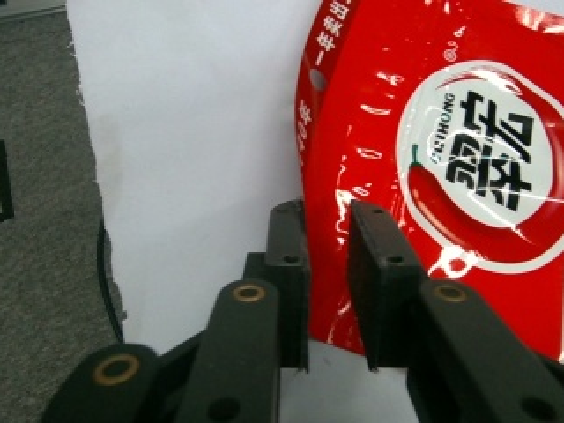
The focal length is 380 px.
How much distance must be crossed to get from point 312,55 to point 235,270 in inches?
3.08

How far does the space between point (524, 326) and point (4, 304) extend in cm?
86.6

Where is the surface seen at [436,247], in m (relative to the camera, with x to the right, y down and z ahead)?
(0.047, 0.011, 0.116)

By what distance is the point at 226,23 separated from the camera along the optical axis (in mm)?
156

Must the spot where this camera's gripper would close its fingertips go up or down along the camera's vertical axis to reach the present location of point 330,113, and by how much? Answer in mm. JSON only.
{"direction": "up", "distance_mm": 40}

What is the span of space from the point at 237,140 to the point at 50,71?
103.4cm

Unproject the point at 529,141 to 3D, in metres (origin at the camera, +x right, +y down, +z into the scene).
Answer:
(0.087, -0.025, 0.132)

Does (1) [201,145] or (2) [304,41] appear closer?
(1) [201,145]

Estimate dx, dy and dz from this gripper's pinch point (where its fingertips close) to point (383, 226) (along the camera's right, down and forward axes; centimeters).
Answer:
(1.2, -0.4, -2.7)

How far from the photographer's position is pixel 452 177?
0.407 feet

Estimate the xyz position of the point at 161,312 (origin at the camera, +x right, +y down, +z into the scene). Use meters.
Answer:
(-0.034, 0.028, 0.107)

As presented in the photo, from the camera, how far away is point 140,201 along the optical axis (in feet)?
0.399

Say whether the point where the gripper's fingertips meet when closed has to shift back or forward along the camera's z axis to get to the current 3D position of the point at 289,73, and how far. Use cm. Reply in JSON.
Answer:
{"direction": "forward", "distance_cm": 3.3}

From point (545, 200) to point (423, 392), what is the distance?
8.9 centimetres

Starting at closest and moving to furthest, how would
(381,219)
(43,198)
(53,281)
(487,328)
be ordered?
1. (487,328)
2. (381,219)
3. (53,281)
4. (43,198)

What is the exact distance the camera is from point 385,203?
0.110 meters

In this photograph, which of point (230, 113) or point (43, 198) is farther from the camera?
point (43, 198)

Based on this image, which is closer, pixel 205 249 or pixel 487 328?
pixel 487 328

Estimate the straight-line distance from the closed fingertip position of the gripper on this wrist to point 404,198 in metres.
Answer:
0.030

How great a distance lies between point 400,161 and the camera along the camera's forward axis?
0.126m

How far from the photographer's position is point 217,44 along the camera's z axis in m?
0.151

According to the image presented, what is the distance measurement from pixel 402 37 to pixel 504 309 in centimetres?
10.2

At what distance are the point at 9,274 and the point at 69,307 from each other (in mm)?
144

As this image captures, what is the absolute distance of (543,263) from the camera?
0.115 m

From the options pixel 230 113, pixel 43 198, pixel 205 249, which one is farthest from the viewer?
pixel 43 198

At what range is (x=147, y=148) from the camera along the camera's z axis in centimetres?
13.0

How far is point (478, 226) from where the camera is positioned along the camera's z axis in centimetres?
11.8
